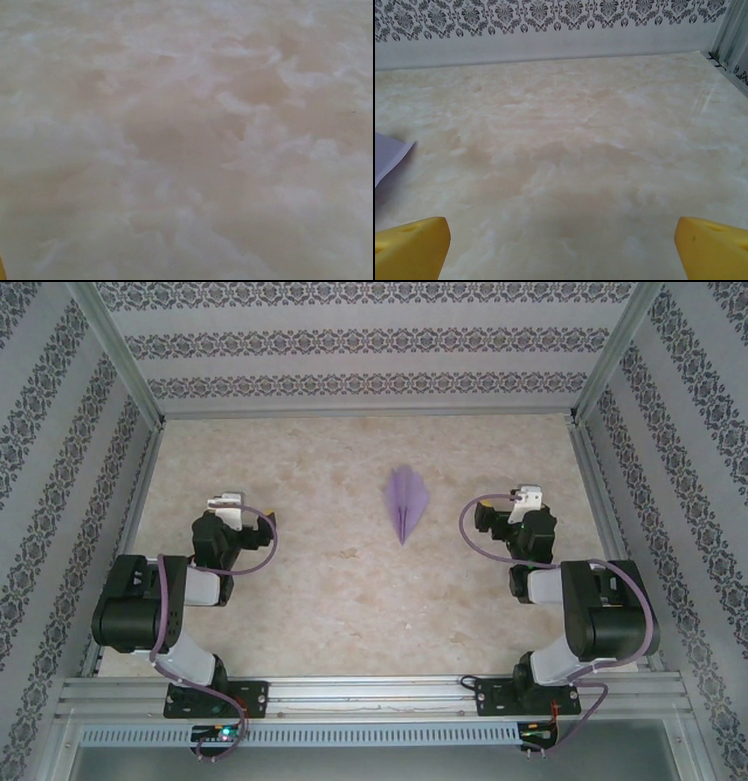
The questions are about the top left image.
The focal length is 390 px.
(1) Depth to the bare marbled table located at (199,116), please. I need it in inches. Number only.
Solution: 9.1
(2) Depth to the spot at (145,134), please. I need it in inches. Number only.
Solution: 8.7
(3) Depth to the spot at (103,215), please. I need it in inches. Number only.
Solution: 7.3
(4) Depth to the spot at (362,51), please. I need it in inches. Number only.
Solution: 11.2
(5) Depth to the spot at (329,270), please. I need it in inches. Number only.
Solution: 6.7
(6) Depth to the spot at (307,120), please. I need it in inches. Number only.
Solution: 9.2
